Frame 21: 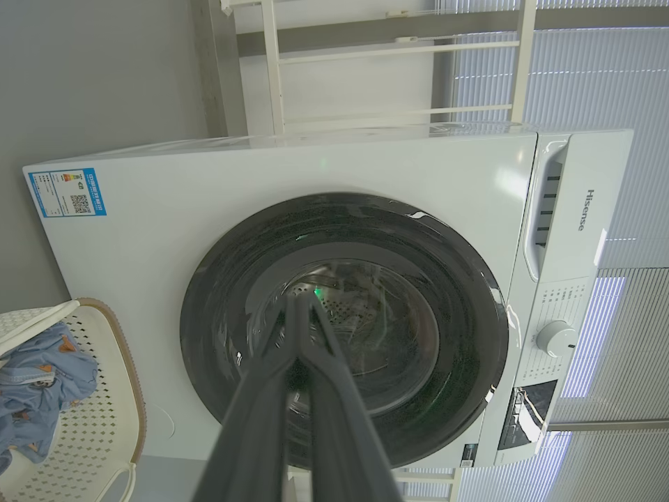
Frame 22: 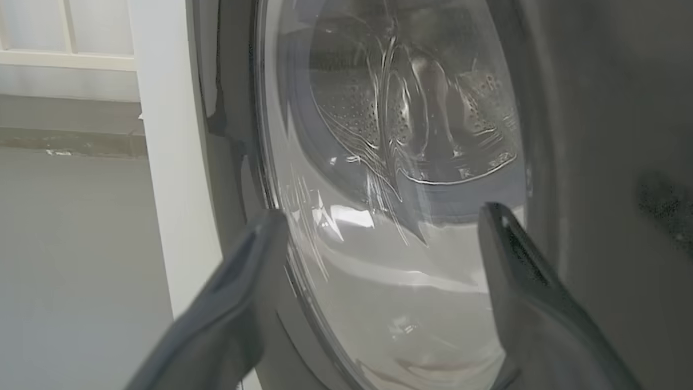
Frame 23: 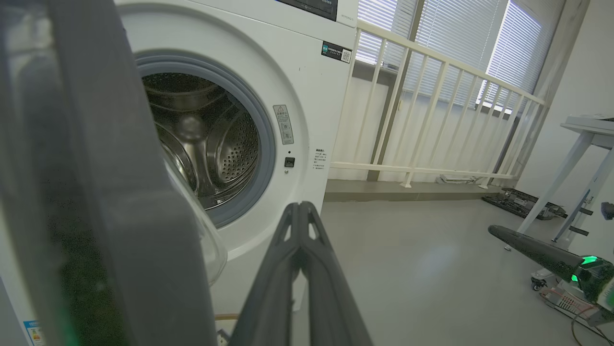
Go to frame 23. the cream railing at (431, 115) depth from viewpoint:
1.419m.
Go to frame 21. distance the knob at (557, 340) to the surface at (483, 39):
0.894m.
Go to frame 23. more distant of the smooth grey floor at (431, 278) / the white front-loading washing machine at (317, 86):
The smooth grey floor.
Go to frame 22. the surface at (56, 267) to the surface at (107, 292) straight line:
0.126m.
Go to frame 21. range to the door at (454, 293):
0.461m.
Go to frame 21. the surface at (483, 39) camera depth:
1.009m.
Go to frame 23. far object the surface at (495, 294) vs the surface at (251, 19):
The surface at (495, 294).
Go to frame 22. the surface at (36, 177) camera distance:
1.147m.
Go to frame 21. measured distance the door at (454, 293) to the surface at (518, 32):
0.770m.
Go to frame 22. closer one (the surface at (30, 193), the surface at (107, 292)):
The surface at (107, 292).
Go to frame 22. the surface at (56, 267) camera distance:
0.883m.
